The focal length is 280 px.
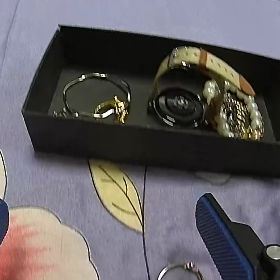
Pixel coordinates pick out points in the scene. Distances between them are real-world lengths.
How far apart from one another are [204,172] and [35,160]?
0.118 metres

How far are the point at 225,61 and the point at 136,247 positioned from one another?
164 mm

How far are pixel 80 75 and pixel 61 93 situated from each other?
0.083 feet

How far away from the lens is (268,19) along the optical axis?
0.329m

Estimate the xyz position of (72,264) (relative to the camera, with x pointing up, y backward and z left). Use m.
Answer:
(-0.071, -0.141, 0.036)

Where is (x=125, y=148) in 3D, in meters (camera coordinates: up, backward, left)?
(-0.006, -0.173, 0.009)

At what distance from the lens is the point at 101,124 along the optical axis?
15.4 cm

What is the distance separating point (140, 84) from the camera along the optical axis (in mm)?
230

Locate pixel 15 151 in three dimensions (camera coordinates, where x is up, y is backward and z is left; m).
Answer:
(-0.009, -0.175, 0.085)

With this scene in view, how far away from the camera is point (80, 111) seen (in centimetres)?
20.6

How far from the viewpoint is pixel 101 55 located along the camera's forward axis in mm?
220

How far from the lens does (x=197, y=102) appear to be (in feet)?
0.719

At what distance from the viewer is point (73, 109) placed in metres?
0.206

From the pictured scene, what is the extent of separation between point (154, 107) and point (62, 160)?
80 millimetres

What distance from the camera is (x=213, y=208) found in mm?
108

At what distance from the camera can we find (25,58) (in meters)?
0.224

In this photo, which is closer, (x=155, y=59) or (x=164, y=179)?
(x=164, y=179)

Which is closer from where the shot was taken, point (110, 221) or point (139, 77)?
point (110, 221)

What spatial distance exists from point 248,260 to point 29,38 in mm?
257

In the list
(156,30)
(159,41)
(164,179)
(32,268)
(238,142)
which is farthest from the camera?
(156,30)

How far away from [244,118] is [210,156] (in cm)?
6.1

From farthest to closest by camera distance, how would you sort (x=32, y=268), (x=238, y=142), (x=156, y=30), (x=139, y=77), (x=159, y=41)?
(x=156, y=30) > (x=139, y=77) > (x=159, y=41) > (x=238, y=142) > (x=32, y=268)

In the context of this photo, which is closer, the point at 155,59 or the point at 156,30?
the point at 155,59
